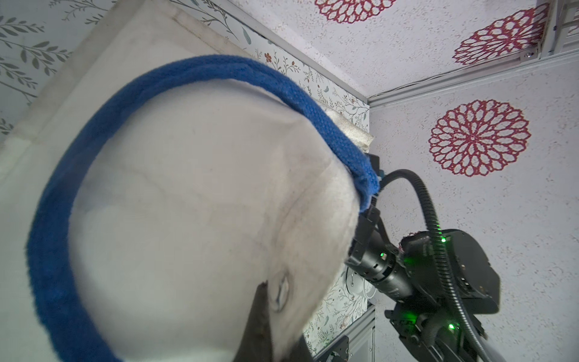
What's the 3D distance pixel (363, 36) to pixel (432, 120)? A rough figure will do. Reply in plain English.
39 cm or so.
Can you tell how far pixel (363, 36) is from the camera? A rough figure will do. Reply in plain English.
Pixel (363, 36) sits about 48 cm away.
Tell me how far into the scene pixel (417, 34) sits, measured from the camera. A rough figure will do. Reply in plain English.
Looks like 47 cm.
camera to pixel (360, 293) distance pls
A rough figure will do. Reply in plain English.
It's 62 cm away.
Can you tell how far pixel (325, 316) is from the camera? A rough figure will do. Reply in plain English.
About 56 cm.
what is distance of pixel (432, 120) to the camera
A rough figure will do. Reply in plain English.
I'd say 67 cm.
Would you say pixel (394, 105) or pixel (328, 340) is farther from the camera? Reply in plain English.
It's pixel (394, 105).
